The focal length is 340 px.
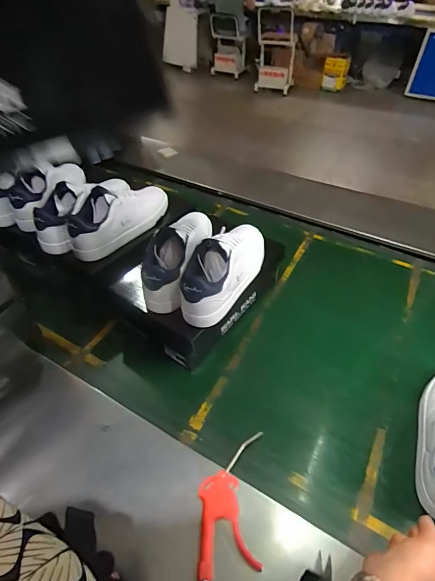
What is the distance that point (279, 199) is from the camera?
1197 millimetres

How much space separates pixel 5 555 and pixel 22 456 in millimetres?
385

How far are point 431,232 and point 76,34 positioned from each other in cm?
105.5

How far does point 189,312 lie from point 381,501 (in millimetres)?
443

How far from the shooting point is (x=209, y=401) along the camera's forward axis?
662mm

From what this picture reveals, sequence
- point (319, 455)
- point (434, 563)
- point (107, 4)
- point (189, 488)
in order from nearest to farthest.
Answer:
point (107, 4) → point (434, 563) → point (189, 488) → point (319, 455)

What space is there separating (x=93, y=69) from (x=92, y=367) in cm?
57.4

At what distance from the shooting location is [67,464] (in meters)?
0.57

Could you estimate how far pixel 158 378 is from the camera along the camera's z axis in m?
0.74

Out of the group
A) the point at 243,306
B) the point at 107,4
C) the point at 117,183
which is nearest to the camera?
the point at 107,4

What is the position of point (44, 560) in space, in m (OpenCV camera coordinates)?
(-0.123, 0.192, 0.252)

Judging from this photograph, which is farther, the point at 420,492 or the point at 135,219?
the point at 135,219

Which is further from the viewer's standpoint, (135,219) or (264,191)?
(264,191)

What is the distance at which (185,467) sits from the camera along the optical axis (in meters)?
0.56

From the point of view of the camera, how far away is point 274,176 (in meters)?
1.18

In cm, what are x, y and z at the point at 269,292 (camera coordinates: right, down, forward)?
(13.0, 0.3, 85.7)

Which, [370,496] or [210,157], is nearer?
[370,496]

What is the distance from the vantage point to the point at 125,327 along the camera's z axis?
2.531ft

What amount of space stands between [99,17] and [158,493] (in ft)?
1.91

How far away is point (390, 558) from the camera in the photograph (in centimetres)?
35.7

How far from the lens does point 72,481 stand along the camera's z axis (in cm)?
54.8

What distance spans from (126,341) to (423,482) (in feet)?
1.94

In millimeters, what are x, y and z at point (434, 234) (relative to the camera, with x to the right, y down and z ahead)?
(642, -166, 1002)
